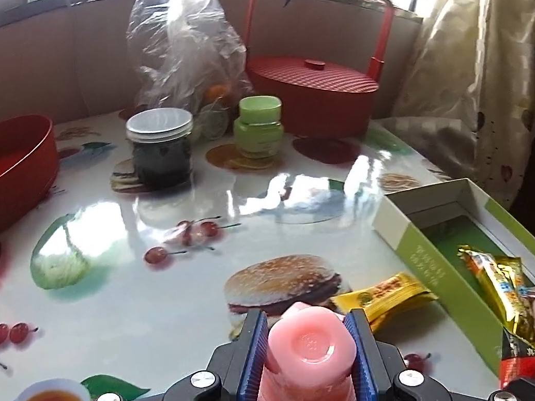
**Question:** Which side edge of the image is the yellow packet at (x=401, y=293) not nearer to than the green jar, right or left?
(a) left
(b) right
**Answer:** a

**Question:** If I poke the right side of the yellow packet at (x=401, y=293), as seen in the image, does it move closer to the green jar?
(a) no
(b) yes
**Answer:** b

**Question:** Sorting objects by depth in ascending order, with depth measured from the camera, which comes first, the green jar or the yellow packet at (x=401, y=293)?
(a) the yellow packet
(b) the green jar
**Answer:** a

